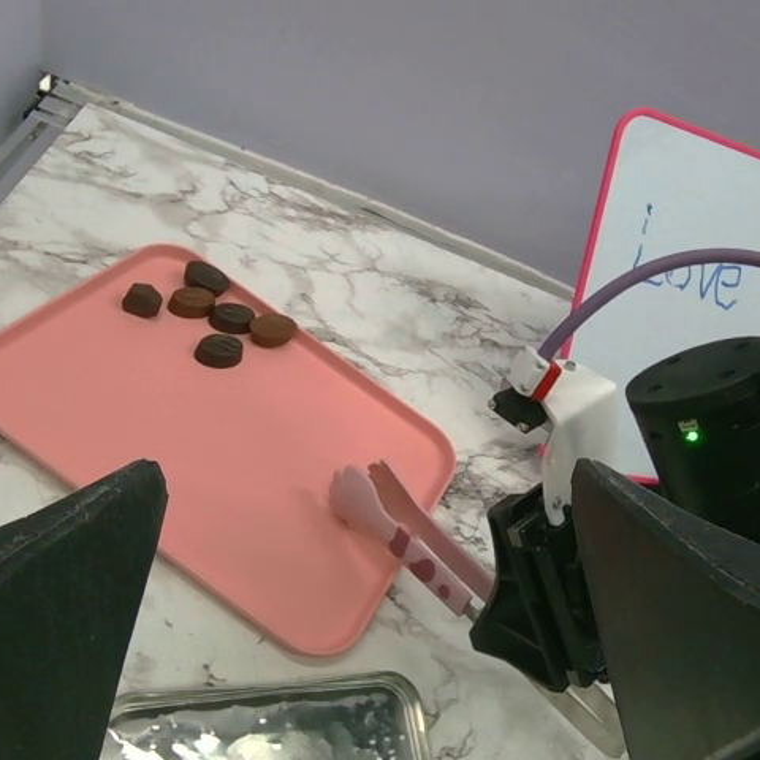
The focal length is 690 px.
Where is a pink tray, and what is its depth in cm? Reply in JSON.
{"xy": [87, 383], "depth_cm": 46.4}
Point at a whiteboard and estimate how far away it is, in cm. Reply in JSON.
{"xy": [697, 193], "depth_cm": 56.7}
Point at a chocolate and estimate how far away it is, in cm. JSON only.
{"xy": [217, 352], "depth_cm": 51.1}
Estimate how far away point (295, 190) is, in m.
0.70
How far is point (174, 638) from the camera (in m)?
0.39
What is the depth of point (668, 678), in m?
0.10
